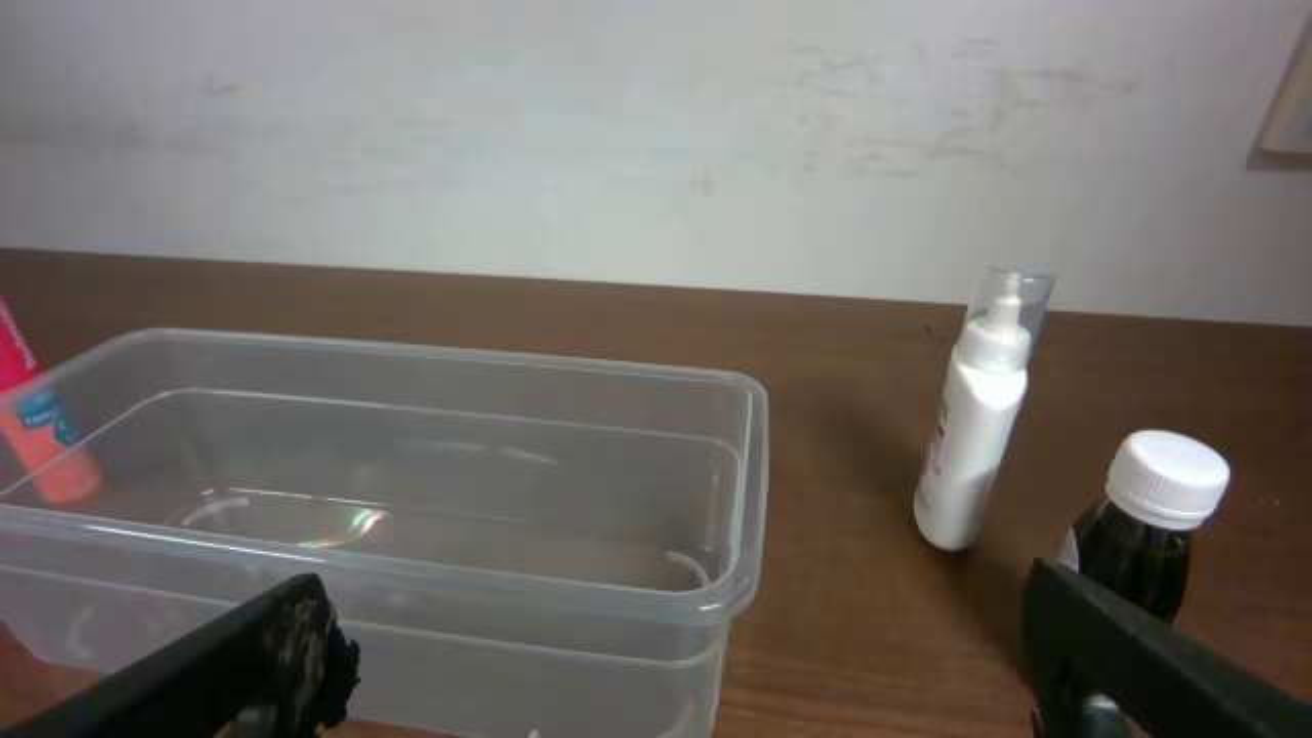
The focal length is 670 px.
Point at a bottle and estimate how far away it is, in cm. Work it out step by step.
Pixel: (987, 382)
Edges: (942, 548), (1015, 270)
Size in pixels = sqrt((1015 - 942)^2 + (548 - 270)^2) = 287 px
Real size: about 13.8 cm
Depth = focal length * real size / size in pixels = 670 * 13.8 / 287 = 32.2 cm
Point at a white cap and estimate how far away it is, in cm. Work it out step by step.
Pixel: (1169, 474)
Edges: (1149, 524), (1184, 436)
Size in pixels = sqrt((1184 - 1149)^2 + (524 - 436)^2) = 95 px
Real size: about 3.3 cm
Depth = focal length * real size / size in pixels = 670 * 3.3 / 95 = 23.3 cm
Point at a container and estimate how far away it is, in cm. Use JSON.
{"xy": [513, 499], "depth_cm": 34.6}
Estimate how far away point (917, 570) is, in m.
0.323
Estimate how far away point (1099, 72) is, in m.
0.496
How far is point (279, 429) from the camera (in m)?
0.349
